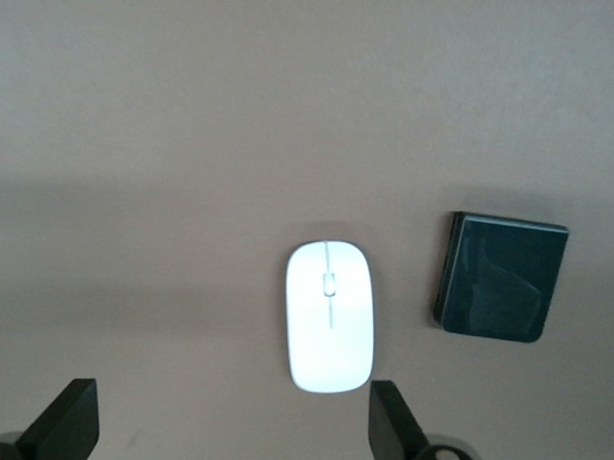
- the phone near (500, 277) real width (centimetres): 7.6
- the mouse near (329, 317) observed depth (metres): 0.313
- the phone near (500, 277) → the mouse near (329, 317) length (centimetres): 12.1
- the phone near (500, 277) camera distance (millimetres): 316
